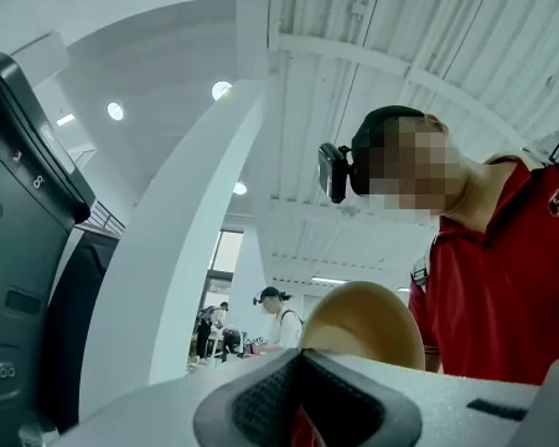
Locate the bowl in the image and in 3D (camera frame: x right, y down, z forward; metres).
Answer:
(367,321), at (0.071, 0.078, 0.127)

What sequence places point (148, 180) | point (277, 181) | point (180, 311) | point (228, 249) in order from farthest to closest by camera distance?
point (228, 249)
point (148, 180)
point (277, 181)
point (180, 311)

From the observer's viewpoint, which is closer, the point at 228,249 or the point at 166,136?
the point at 166,136

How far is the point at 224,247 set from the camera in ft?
20.665

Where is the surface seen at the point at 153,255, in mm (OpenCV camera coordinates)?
(-363, 80, 483)

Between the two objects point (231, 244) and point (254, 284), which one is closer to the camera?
point (254, 284)

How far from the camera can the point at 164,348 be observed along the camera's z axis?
384 millimetres

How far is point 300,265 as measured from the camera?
4498 millimetres

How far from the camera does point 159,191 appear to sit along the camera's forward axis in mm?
623

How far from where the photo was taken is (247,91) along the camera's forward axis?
115.3 centimetres

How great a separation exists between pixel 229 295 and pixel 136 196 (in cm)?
377.5

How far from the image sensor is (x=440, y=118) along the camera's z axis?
4.587 ft

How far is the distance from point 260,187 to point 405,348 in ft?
8.235

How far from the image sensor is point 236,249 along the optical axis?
6.241 metres

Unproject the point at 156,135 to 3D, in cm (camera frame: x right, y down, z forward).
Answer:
(-218.6, -163.6, 302.9)

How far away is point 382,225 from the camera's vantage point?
9.338 feet

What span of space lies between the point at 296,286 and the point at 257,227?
2.777 meters

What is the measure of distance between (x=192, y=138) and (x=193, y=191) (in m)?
0.361
